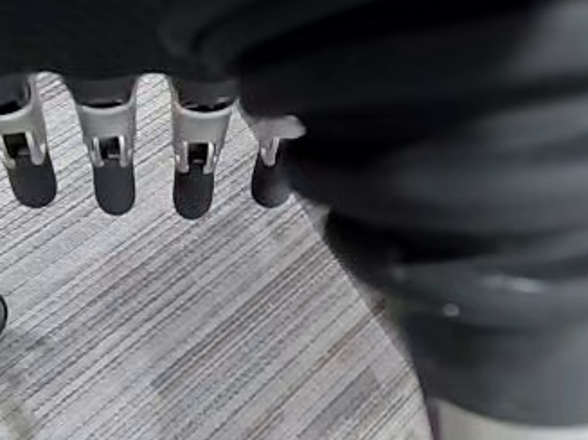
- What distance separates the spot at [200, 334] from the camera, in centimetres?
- That's 65.4 centimetres.
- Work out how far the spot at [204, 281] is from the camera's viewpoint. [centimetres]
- Approximately 66.7 centimetres.
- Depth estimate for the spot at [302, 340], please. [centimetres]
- That's 72.8 centimetres.
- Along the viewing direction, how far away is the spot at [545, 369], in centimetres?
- I'd say 6.0 centimetres.
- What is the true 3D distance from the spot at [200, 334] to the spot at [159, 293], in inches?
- Straight line: 2.8 inches.
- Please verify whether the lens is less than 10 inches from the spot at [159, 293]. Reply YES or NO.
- NO
